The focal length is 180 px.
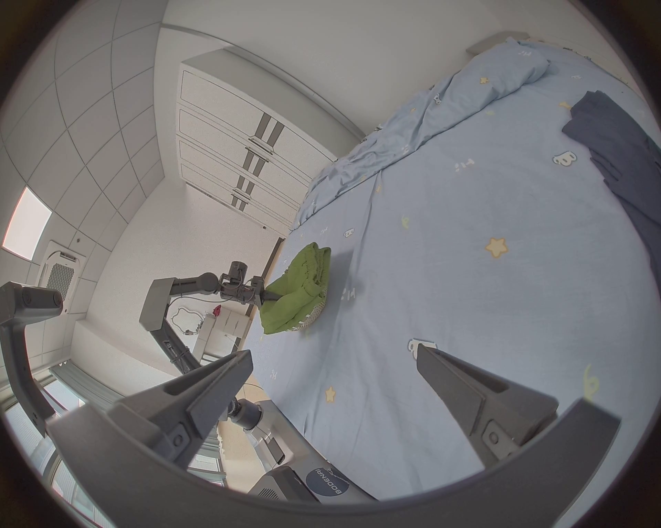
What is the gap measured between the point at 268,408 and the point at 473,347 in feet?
1.890

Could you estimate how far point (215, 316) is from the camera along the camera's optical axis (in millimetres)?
2762

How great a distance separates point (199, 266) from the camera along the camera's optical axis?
9.228 feet

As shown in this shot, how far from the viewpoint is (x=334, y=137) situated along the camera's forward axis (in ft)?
4.202

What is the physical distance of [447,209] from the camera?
1.052 feet

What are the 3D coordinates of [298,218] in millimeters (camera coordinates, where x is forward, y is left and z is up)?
(1253, 224, 330)

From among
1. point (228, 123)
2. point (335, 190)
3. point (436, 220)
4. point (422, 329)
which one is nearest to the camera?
point (422, 329)

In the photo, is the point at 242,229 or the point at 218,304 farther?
the point at 242,229

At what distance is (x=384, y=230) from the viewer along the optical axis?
0.464 meters

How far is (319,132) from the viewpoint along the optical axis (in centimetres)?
118.8

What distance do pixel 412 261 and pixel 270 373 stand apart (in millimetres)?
616

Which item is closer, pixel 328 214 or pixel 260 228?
pixel 328 214

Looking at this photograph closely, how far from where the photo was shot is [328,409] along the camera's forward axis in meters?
0.317

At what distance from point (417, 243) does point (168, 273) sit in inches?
146.79

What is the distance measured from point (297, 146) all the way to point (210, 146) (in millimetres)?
922

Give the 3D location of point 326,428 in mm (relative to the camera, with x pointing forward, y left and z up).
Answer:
(289, 6, -341)

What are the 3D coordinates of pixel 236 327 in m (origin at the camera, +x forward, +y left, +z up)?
(2.899, 1.680, -1.135)

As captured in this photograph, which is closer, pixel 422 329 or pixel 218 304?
pixel 422 329

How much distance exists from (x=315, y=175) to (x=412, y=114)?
1.058m

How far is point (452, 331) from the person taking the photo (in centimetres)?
22.1

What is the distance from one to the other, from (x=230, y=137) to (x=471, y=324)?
1878 millimetres

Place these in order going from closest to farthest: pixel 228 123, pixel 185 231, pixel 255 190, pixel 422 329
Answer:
pixel 422 329
pixel 228 123
pixel 255 190
pixel 185 231

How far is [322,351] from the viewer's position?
42.9cm
